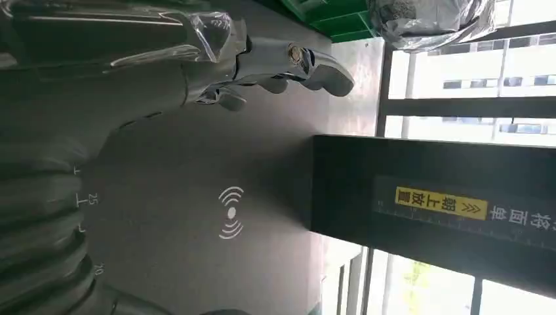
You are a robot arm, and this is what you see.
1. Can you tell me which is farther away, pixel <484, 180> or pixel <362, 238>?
pixel <362, 238>
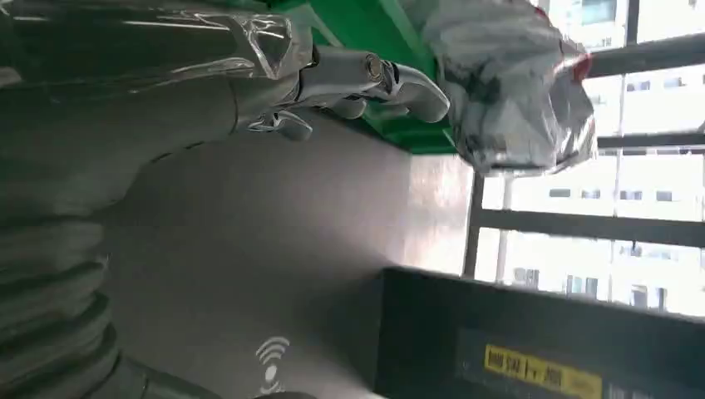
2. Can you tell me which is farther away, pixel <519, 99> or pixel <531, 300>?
pixel <531, 300>
